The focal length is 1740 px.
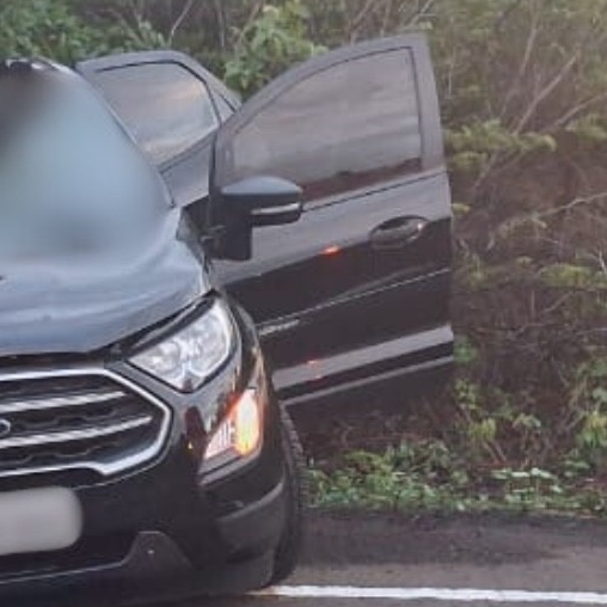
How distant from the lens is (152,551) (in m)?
5.01

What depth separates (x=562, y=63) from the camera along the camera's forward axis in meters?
10.4

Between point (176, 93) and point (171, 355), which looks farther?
point (176, 93)

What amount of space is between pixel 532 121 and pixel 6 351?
6.10m

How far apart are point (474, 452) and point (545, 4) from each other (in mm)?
3373

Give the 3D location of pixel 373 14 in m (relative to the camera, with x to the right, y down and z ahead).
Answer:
(0.41, -1.71, 10.51)

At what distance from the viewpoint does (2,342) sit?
4.87 meters

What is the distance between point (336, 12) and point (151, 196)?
4.84 meters

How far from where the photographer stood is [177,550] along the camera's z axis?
5.07 m

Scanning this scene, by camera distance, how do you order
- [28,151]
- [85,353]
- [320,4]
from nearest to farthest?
[85,353], [28,151], [320,4]

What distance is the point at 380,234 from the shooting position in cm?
716

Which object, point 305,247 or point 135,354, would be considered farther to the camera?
point 305,247

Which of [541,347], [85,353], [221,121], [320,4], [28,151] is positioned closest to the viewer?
[85,353]

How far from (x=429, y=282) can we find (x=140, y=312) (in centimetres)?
241

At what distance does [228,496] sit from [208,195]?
1.72 meters

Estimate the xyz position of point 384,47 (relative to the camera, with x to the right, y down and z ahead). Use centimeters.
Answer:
(33, -106, 734)

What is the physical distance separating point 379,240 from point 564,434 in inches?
69.3

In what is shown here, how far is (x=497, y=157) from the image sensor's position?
32.1 feet

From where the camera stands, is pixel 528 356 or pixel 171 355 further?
pixel 528 356

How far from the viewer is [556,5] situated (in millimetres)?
10385

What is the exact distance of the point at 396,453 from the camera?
801cm

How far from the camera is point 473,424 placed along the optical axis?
820 cm

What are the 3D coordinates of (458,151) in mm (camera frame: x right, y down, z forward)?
(827, -814, 9486)
